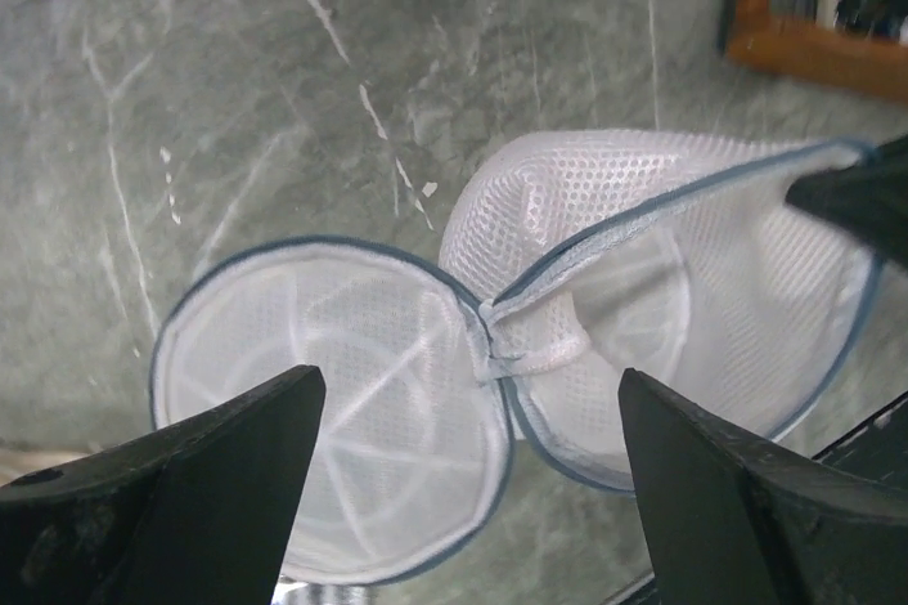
Seen from the camera, the hinge at 502,367 lies at a depth of 8.7 inches.
Compared with the fingertips, the hinge at 502,367 sits off to the side by 0.4 inches right.
